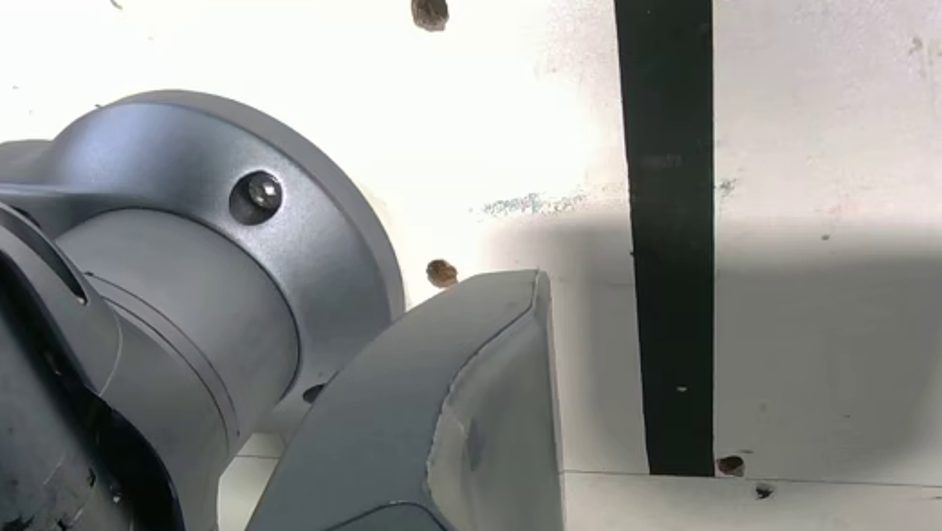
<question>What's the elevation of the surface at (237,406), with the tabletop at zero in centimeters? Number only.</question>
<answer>5.2</answer>
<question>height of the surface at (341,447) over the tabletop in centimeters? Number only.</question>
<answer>10.5</answer>
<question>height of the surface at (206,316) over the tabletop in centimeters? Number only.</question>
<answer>4.5</answer>
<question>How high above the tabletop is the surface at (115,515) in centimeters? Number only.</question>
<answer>9.1</answer>
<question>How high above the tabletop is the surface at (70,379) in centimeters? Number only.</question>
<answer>8.3</answer>
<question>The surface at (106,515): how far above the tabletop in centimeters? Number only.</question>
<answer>9.2</answer>
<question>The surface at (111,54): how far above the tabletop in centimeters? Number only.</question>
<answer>0.0</answer>
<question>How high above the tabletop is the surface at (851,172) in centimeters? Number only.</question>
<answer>0.0</answer>
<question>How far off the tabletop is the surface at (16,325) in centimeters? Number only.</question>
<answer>8.5</answer>
